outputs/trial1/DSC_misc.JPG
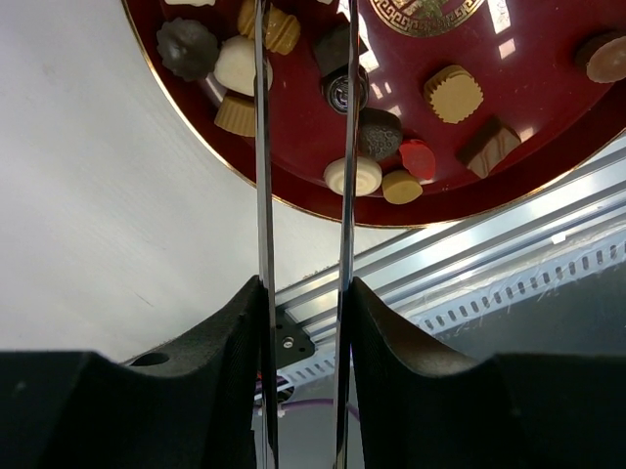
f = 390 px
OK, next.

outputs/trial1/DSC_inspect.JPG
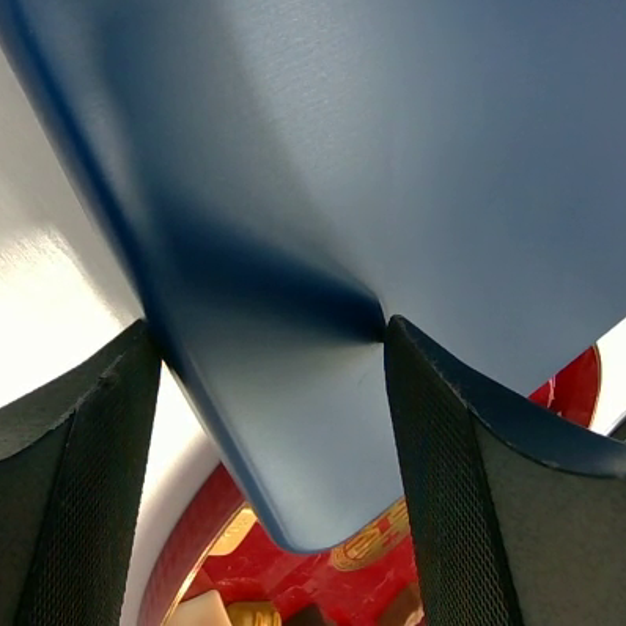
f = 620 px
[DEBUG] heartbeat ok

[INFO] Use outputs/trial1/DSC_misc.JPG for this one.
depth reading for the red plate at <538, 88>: 9.1 in
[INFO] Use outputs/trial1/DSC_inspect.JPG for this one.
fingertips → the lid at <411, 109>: 2.4 in
